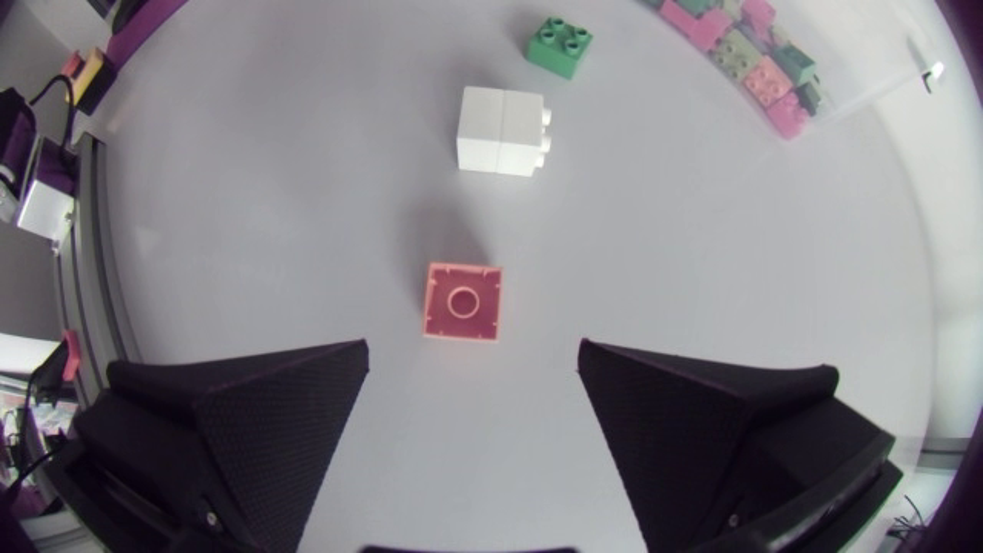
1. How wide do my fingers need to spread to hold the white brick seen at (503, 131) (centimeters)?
4.0
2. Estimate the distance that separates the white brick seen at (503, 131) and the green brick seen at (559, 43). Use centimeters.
8.5
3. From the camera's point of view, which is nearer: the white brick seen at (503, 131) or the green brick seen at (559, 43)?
white brick
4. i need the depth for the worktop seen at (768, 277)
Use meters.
0.169
